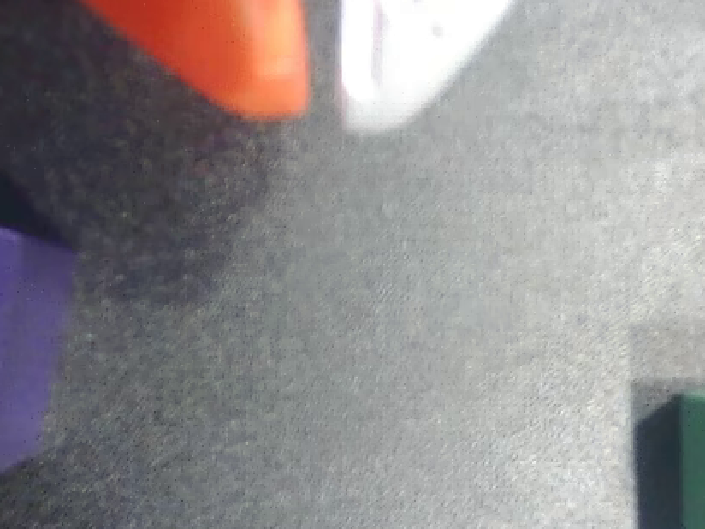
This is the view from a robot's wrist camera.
Tell me if the point at (560,413) is nearer to the camera than 0.2m. Yes or no?
Answer: Yes.
Give the depth of the point at (313,293) relative to the camera.
Answer: About 0.153m.
distance from camera to the point at (93,396)?
Answer: About 0.150m.
What distance separates the point at (522,41) from the camera?
Answer: About 0.155m.
